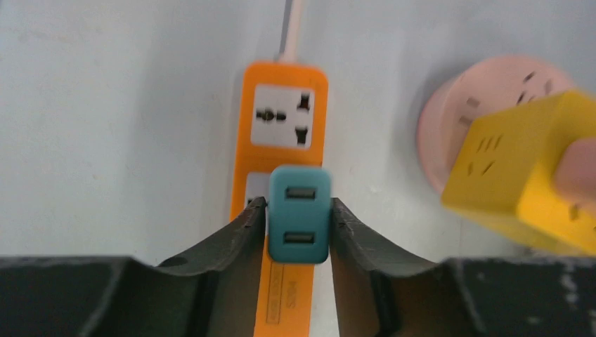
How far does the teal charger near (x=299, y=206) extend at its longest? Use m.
0.039
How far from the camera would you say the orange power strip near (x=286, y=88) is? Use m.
0.170
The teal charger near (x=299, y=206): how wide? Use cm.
2.5
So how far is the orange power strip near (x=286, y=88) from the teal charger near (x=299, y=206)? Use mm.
78
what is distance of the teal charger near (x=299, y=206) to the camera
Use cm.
12.3
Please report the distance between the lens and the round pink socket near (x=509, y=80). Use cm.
18.2
